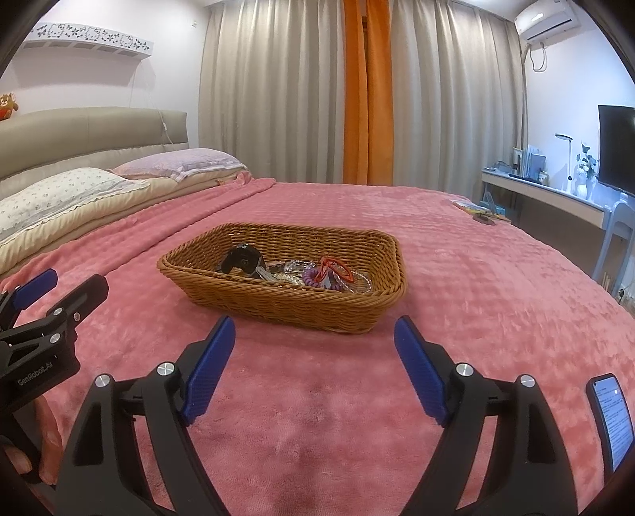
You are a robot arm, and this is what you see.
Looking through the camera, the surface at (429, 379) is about 7.0 cm away.
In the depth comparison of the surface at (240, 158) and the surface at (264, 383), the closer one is the surface at (264, 383).
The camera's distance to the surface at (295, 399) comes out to 16.9 cm.
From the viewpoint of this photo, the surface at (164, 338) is 22.0 cm away.
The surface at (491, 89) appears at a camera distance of 138.3 cm.
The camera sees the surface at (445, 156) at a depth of 175.3 cm.
